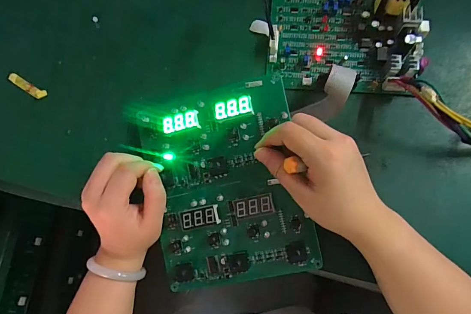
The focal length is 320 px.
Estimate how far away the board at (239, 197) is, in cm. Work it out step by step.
Edges: (208, 92), (250, 280)
True size ≈ 20.0 cm
Apparent size = sqrt((250 - 208)^2 + (280 - 92)^2) = 193 px
Distance = focal length * true size / apparent size = 320 * 20.0 / 193 = 33.2 cm
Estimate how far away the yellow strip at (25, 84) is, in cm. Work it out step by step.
Edges: (8, 76), (45, 96)
True size ≈ 5.2 cm
Apparent size = sqrt((45 - 8)^2 + (96 - 76)^2) = 42 px
Distance = focal length * true size / apparent size = 320 * 5.2 / 42 = 39.6 cm
